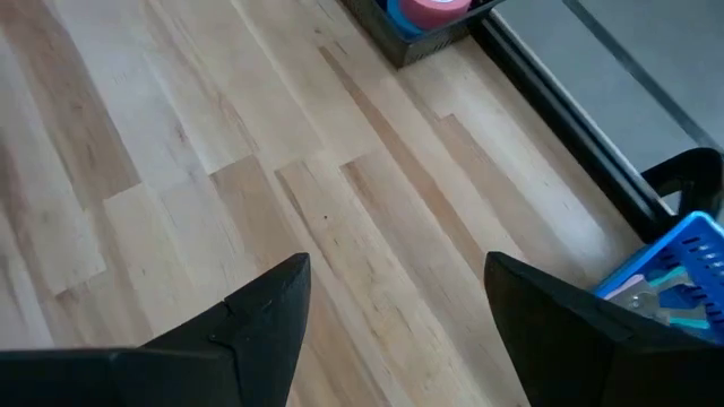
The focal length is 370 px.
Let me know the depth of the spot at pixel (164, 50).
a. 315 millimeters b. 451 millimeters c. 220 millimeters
a

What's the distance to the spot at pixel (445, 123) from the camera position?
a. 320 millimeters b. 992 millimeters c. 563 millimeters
a

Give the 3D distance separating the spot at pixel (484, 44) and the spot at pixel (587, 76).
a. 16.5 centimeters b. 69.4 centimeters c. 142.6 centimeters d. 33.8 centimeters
c

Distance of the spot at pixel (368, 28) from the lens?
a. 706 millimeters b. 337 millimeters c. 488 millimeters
b

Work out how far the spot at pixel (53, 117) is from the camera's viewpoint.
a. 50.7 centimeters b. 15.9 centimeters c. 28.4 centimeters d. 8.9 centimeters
c

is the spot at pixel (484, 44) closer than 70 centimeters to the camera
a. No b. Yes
b

